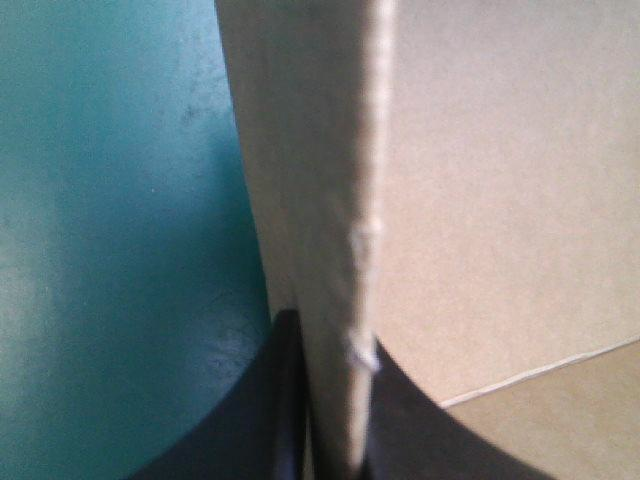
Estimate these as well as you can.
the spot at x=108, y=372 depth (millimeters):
238
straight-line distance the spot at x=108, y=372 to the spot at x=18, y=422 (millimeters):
44
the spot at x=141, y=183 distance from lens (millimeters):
240
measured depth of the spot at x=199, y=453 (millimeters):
64
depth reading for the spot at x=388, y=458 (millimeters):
61
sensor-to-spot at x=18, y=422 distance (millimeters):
230
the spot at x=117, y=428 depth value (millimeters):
240
